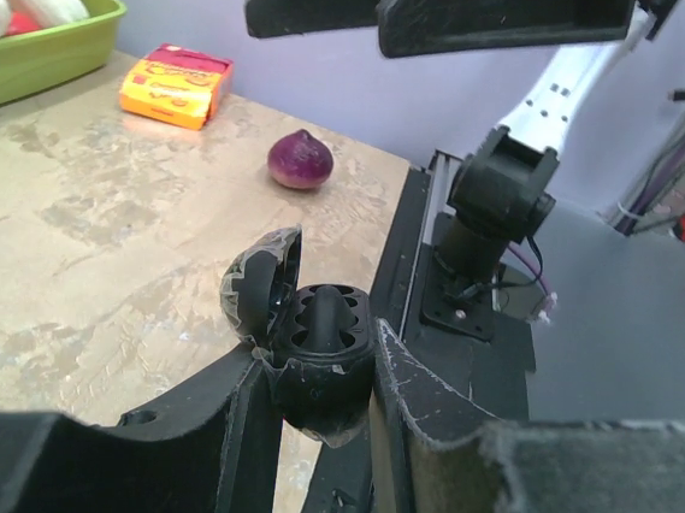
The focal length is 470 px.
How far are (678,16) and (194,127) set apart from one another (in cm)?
61.4

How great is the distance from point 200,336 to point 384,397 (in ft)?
0.971

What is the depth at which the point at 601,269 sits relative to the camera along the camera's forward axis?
1.937ft

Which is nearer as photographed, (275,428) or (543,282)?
(275,428)

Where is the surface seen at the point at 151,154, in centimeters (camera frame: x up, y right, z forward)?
(11.3, -21.3, 52.4)

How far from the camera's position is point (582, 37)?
5.57 inches

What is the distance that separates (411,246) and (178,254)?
0.819 feet

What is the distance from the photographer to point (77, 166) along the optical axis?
472mm

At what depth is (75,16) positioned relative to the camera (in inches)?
22.22

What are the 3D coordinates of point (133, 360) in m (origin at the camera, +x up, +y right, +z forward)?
(-0.072, -0.144, 0.326)

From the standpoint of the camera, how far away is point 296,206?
0.527 metres

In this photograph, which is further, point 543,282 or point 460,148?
point 460,148

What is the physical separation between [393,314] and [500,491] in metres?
0.408

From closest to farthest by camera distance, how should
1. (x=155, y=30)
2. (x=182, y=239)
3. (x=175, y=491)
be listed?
(x=175, y=491), (x=182, y=239), (x=155, y=30)

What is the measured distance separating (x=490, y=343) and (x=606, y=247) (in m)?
0.330

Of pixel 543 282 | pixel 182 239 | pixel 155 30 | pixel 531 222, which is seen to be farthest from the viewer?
pixel 155 30

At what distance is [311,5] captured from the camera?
19.4 centimetres

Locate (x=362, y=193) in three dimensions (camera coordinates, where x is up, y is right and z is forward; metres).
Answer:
(0.080, 0.026, 0.590)

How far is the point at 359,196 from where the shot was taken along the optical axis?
58.0 cm

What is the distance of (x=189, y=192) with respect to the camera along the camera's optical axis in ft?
1.613

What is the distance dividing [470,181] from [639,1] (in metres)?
0.236

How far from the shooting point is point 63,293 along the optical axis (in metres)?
0.352
